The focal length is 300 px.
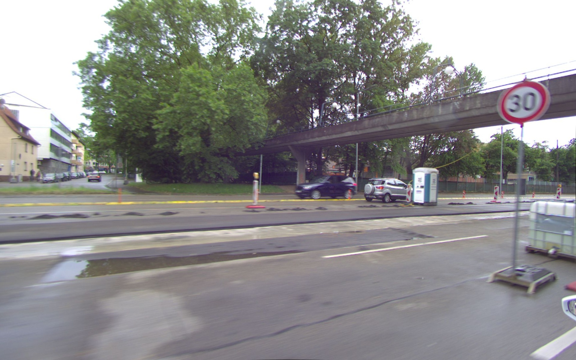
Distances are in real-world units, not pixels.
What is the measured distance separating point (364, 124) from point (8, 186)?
22.9 m

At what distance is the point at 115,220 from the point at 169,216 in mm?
1555

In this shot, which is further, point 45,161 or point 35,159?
point 45,161

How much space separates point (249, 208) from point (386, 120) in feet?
39.9

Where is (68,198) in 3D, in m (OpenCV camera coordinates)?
(-11.31, 0.79, 15.08)

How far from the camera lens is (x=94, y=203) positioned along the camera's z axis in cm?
1314

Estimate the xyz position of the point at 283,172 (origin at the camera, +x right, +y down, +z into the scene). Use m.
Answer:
(-0.97, -1.27, 41.37)

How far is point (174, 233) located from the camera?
7.73 m

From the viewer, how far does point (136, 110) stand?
3054cm

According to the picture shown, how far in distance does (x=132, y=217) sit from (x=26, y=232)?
2.70m

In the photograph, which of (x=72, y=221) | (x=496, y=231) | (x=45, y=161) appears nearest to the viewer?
(x=72, y=221)

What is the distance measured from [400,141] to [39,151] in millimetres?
70929

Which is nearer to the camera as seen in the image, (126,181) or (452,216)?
(452,216)

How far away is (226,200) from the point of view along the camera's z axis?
16.6 m

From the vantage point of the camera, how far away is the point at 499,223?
429 inches

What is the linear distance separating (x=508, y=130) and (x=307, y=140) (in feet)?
152

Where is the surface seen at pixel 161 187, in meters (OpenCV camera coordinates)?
(-13.64, 0.48, 31.38)

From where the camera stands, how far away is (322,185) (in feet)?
69.4

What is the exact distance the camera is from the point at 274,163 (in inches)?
1782

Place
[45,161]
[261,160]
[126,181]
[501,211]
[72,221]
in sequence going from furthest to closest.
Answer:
[45,161] > [261,160] > [126,181] > [501,211] > [72,221]

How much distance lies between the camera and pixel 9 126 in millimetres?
43430

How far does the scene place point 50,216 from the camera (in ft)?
30.1

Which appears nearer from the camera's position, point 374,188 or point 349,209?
point 349,209
